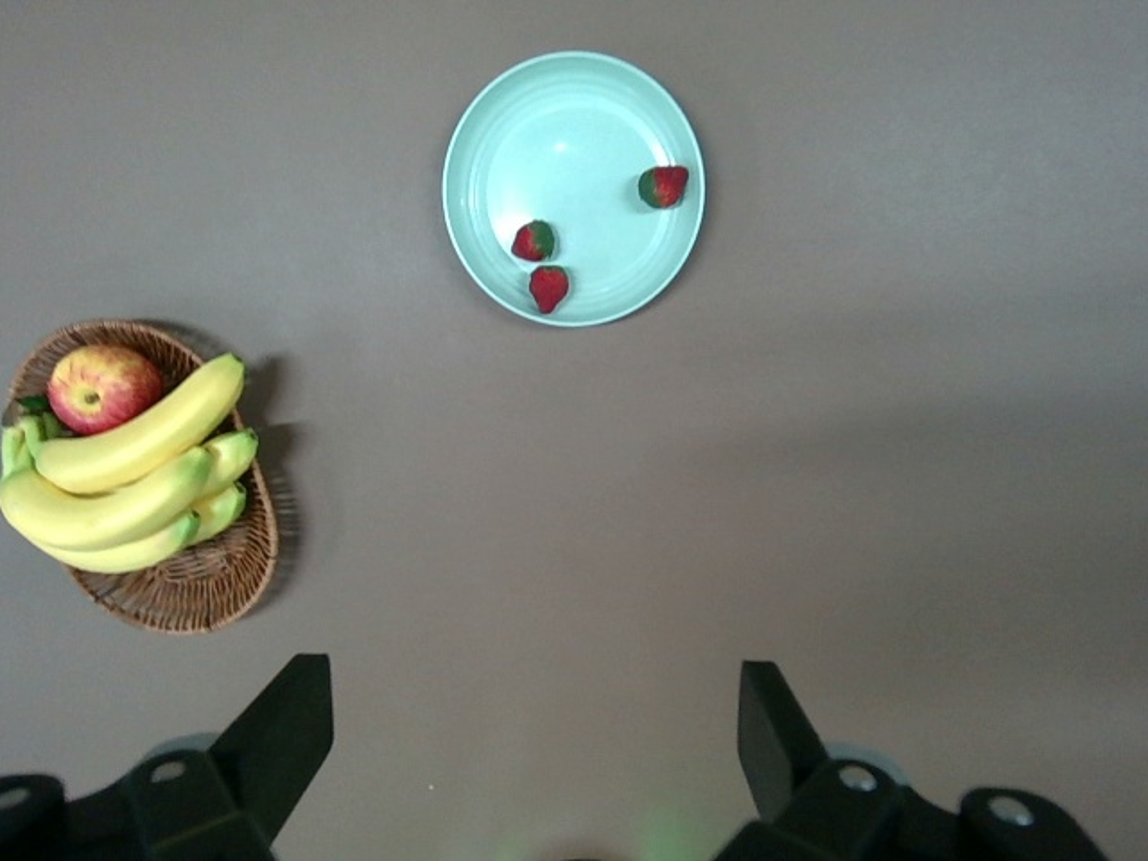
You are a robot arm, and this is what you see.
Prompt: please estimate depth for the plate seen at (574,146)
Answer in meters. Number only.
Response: 0.535

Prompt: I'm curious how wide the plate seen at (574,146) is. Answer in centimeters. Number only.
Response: 20.0

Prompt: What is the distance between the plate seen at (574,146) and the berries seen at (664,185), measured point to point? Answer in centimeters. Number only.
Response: 8.0

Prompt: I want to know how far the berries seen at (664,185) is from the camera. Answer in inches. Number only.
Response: 20.2

